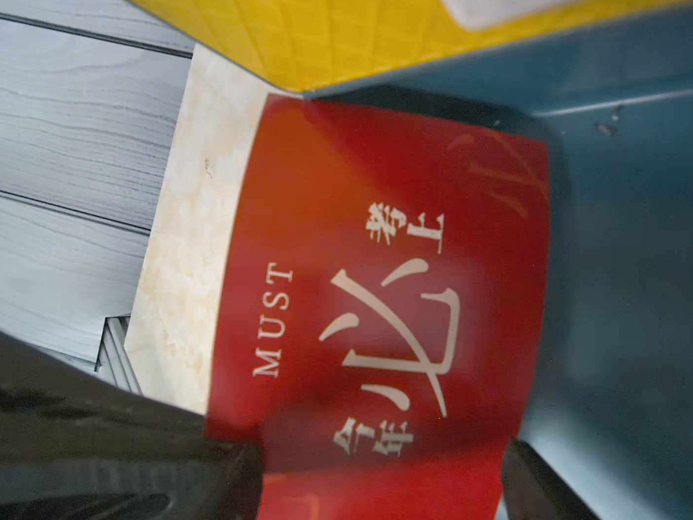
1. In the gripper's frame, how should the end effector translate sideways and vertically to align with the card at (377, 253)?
left 0.2 centimeters, up 5.1 centimeters
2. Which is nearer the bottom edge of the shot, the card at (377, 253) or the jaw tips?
the jaw tips
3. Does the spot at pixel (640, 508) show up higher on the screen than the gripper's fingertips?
no
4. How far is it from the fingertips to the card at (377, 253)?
5.3 centimeters
